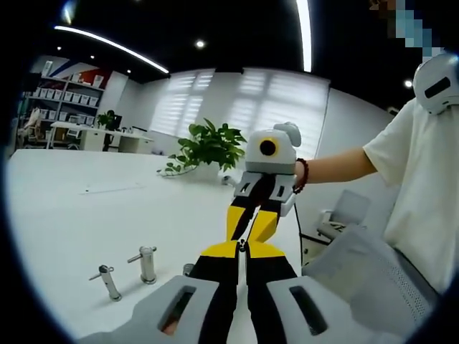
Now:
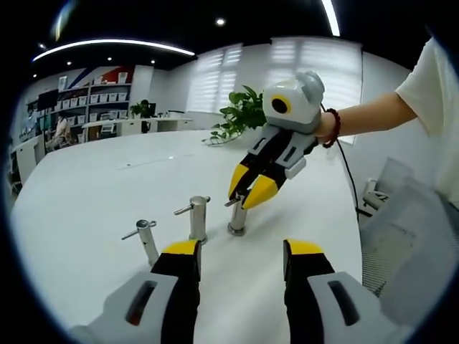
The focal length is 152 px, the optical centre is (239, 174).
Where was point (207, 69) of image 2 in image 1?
[177, 89]
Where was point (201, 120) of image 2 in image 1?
[162, 142]
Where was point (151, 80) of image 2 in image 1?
[123, 91]
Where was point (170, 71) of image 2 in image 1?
[142, 85]
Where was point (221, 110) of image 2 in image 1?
[179, 140]
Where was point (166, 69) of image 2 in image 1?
[138, 81]
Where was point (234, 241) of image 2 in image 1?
hidden
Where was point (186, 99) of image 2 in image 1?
[151, 117]
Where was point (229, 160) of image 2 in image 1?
[184, 196]
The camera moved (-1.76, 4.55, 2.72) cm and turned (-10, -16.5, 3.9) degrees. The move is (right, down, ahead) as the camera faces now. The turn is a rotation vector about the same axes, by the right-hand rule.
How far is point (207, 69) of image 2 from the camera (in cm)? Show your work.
Match in image 1: (177, 89)
Lens distortion: too large to triangulate
Depth by eye ≈ 323.5 cm
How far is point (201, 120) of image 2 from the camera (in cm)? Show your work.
Match in image 1: (162, 142)
Lens distortion: too large to triangulate
Depth by eye ≈ 360.3 cm
